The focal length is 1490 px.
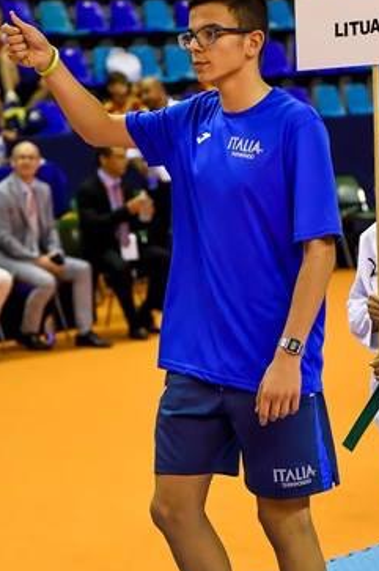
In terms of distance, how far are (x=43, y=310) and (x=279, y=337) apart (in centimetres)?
705

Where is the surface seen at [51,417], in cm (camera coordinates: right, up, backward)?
(-77, -74, -832)

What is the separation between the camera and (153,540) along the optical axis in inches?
234

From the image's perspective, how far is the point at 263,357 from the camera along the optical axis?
375cm

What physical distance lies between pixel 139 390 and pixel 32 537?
9.78 ft

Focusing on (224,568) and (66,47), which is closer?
(224,568)

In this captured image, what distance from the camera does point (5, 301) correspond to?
10.7 metres

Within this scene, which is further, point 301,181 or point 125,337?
point 125,337

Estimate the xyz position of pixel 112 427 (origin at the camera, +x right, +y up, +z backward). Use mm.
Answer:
(-414, -761, -8005)

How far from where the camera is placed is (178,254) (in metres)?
3.89

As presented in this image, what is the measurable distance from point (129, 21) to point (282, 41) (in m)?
2.38

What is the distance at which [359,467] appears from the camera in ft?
23.0

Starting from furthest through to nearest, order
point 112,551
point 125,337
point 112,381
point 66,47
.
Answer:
point 66,47 > point 125,337 > point 112,381 > point 112,551

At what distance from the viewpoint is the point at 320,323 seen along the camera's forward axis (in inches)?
151

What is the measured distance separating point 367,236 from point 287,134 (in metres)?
0.77

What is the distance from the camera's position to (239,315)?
3.76 meters

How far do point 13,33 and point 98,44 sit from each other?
1195 cm

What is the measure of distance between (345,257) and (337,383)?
5362 millimetres

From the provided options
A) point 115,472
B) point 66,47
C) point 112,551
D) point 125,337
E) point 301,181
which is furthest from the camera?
point 66,47

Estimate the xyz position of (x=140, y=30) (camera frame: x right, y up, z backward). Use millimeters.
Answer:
(-509, 2664, -15608)

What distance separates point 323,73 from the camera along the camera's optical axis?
55.5ft

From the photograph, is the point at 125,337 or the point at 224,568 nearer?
the point at 224,568

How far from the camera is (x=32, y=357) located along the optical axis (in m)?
10.3
